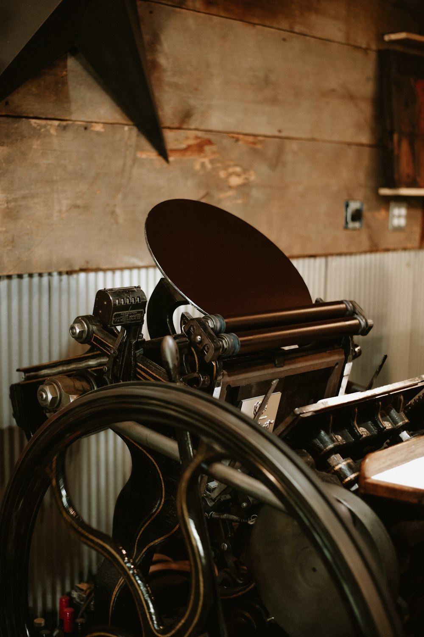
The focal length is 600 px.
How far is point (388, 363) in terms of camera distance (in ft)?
10.7

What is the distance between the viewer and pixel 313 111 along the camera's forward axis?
9.27ft

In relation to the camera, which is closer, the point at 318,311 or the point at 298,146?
the point at 318,311

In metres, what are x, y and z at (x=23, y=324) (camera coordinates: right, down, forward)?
(-0.64, 0.02, 2.03)

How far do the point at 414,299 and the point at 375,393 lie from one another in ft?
7.09

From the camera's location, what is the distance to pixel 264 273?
1748mm

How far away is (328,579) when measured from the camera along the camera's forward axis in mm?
1113

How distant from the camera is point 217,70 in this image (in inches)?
96.9

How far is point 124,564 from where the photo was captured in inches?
45.7

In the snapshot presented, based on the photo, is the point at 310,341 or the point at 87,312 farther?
the point at 87,312

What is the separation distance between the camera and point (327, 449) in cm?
144

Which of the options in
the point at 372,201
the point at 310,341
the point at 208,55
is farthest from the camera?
the point at 372,201

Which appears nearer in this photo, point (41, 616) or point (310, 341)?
point (310, 341)

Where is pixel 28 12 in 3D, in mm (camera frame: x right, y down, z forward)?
(-529, -884, 1725)

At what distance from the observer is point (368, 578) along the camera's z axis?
33.1 inches

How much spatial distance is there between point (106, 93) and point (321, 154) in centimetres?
117

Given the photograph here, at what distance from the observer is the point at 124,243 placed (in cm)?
227

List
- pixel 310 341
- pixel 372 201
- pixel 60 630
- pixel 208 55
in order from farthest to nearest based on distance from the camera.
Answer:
pixel 372 201, pixel 208 55, pixel 60 630, pixel 310 341

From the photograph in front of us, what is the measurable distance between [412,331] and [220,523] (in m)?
2.12

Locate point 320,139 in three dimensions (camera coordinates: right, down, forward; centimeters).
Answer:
(52, -86, 287)

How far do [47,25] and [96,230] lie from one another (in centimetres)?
70

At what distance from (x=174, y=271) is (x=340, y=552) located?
2.74 feet

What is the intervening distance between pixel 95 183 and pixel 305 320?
1052mm
